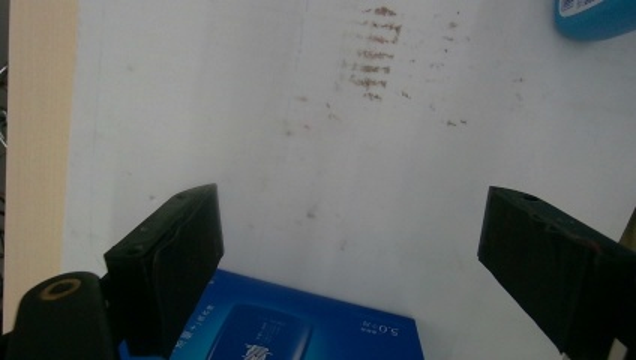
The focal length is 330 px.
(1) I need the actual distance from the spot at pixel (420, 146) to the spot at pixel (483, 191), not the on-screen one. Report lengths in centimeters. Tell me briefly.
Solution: The spot at pixel (420, 146) and the spot at pixel (483, 191) sit about 6.6cm from each other.
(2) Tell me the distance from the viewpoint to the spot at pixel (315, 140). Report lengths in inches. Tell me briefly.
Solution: The depth of the spot at pixel (315, 140) is 11.2in.
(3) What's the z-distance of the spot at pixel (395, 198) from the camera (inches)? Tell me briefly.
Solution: Along the camera's viewing axis, the spot at pixel (395, 198) is 11.2in out.
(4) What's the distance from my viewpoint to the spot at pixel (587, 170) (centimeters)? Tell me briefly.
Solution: The spot at pixel (587, 170) appears at a camera distance of 26.3cm.
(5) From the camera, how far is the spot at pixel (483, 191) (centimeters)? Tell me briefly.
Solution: The spot at pixel (483, 191) has a depth from the camera of 27.5cm.
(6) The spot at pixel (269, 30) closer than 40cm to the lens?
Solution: Yes.
